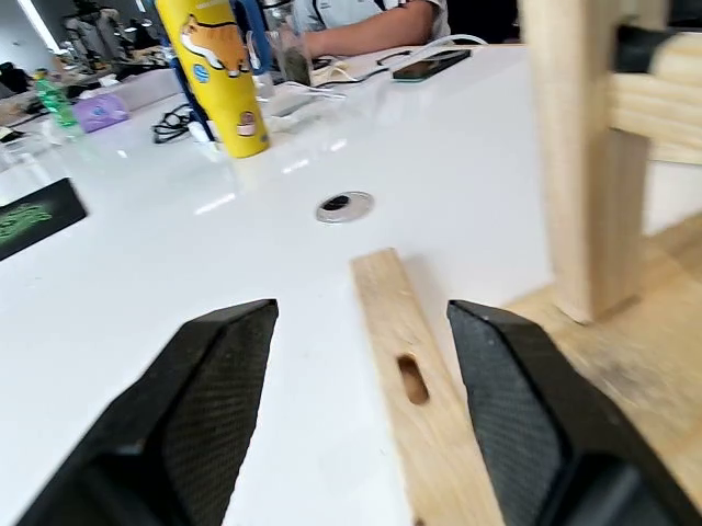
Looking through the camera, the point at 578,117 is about 11.0 centimetres away.
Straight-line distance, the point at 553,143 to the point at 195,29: 44.9 centimetres.
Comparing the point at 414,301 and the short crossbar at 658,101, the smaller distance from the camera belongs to the short crossbar at 658,101.
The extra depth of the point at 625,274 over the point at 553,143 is 2.7 centimetres.
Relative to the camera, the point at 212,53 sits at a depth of 40.5 centimetres.
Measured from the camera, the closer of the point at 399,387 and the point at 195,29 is the point at 399,387.
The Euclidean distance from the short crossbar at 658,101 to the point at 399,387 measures 13.2 centimetres.
